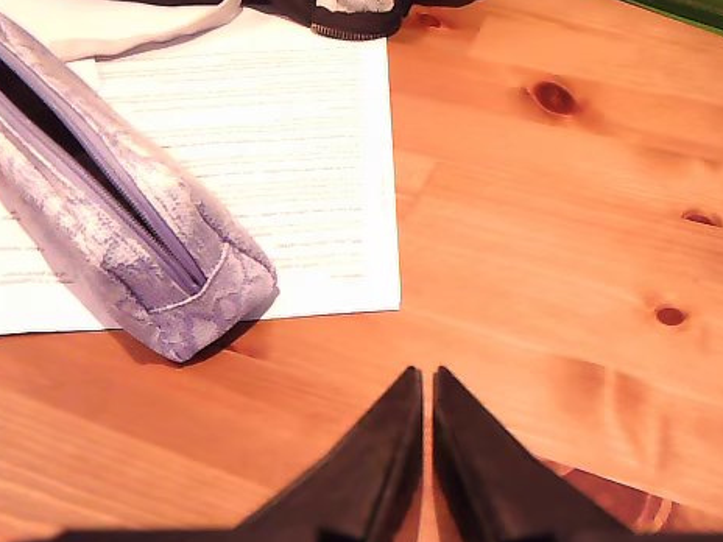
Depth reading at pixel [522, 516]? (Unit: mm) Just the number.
81

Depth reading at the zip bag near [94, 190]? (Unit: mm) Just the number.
276

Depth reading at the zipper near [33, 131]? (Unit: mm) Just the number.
291

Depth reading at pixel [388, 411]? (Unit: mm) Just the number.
110

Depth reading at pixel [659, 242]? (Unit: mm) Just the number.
310

